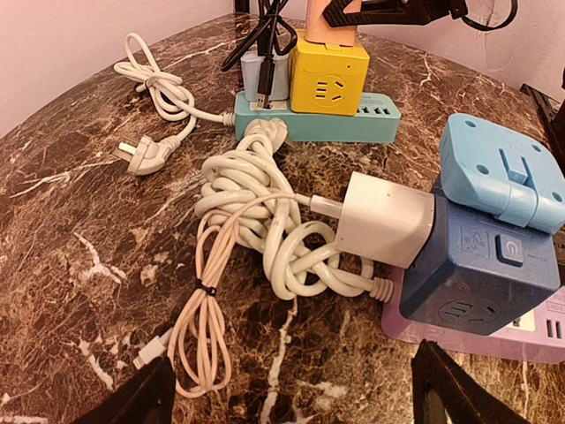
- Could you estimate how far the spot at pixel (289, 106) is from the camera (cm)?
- That's 25.9 cm.
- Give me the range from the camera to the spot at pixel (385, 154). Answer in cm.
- Somewhere near 27.1 cm.
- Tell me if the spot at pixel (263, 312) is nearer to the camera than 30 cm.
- Yes.
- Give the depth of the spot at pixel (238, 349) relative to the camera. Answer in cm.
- The spot at pixel (238, 349) sits about 15.9 cm away.
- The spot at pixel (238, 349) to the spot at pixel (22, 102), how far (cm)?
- About 48.7 cm.
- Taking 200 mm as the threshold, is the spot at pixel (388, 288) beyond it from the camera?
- No.
